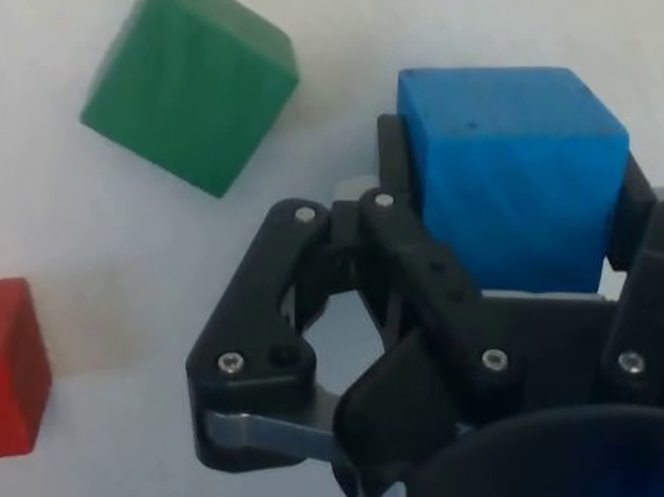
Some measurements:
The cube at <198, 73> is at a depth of 0.280 meters.
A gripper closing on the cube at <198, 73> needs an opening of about 0.052 meters.
